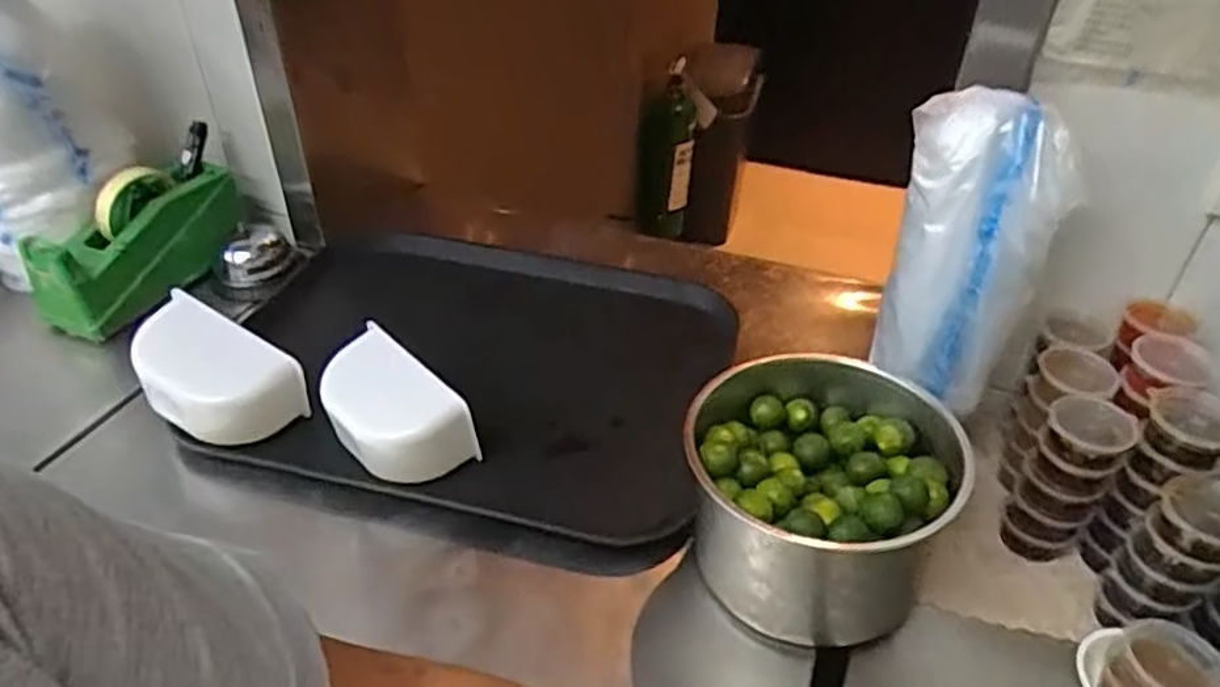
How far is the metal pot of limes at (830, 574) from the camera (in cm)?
56.4
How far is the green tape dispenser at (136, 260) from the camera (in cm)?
80.9
